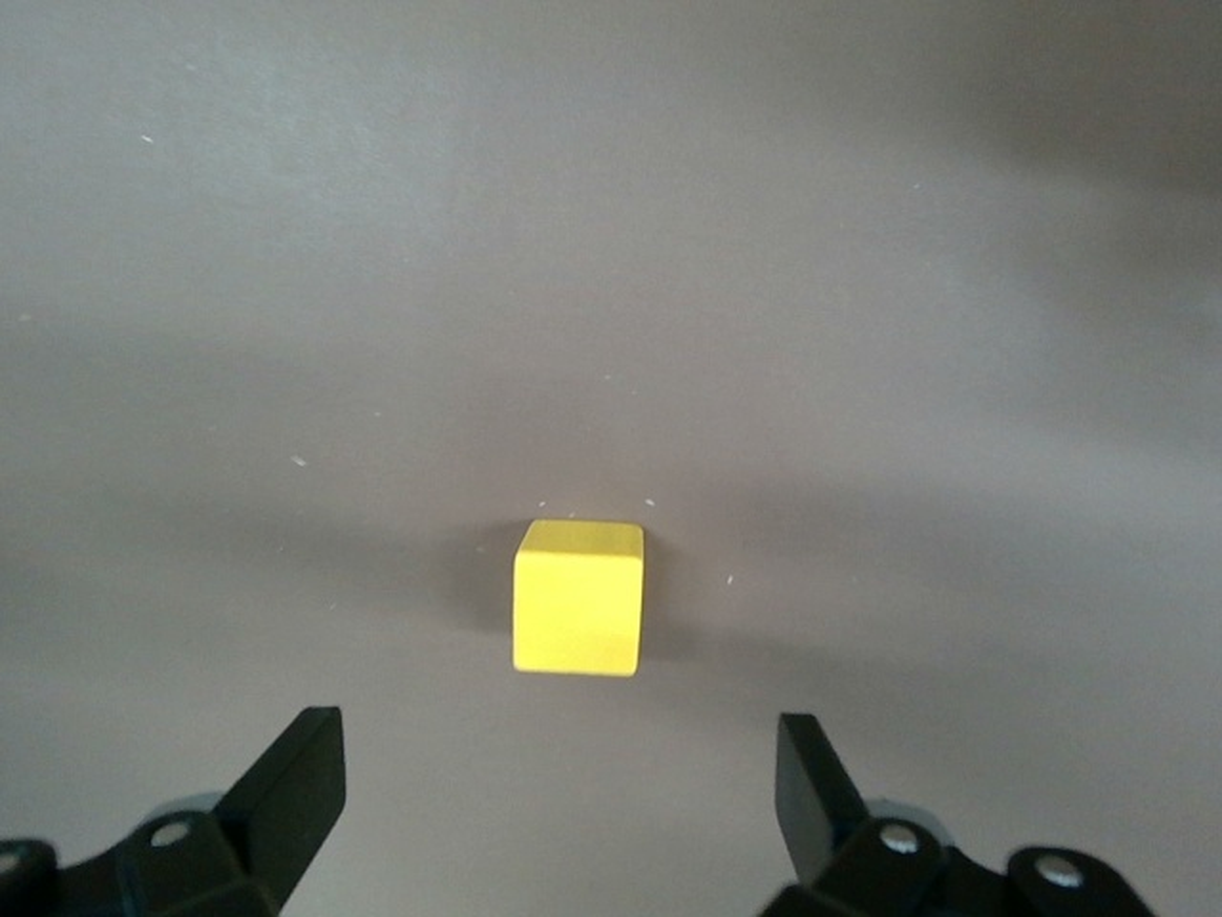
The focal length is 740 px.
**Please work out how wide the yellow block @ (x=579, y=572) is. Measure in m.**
Approx. 0.049 m.

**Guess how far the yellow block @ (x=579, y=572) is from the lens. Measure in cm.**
Approx. 27.9 cm.

